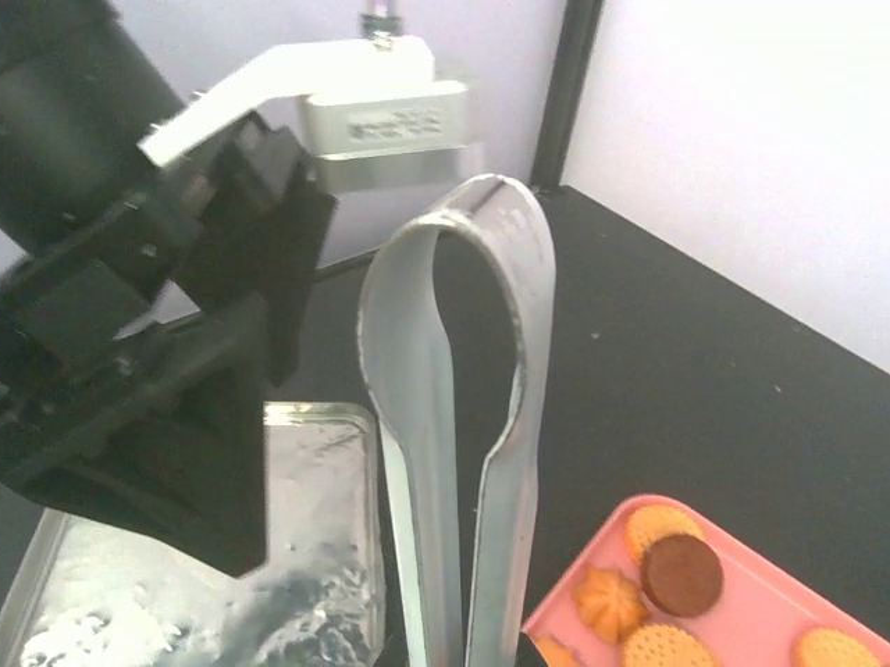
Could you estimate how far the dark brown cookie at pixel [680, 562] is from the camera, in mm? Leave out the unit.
332
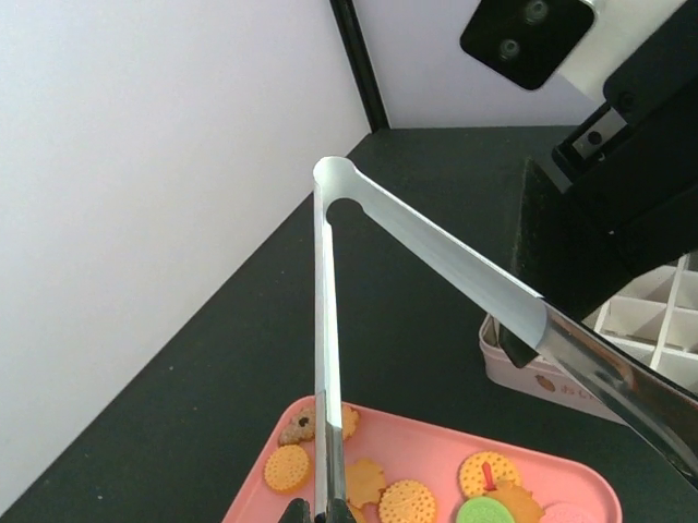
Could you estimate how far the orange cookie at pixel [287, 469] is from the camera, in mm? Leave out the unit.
451
